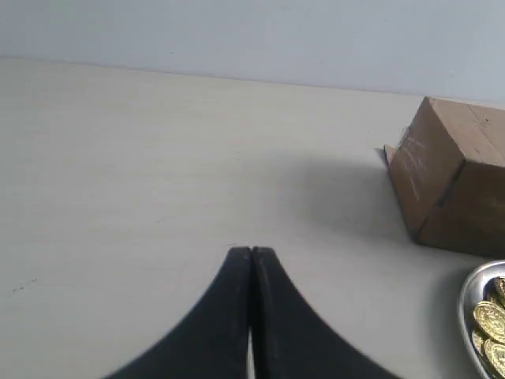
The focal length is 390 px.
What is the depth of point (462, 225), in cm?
37.7
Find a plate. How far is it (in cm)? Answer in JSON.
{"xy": [467, 296], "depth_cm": 33.9}
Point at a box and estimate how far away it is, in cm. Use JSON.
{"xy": [449, 185], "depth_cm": 35.7}
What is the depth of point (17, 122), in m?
0.481
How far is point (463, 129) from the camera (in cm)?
39.2
